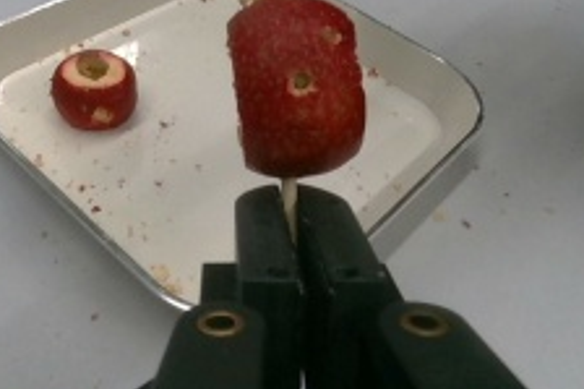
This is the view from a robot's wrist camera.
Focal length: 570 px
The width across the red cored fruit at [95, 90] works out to 1 inch.
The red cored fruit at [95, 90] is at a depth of 7 inches.
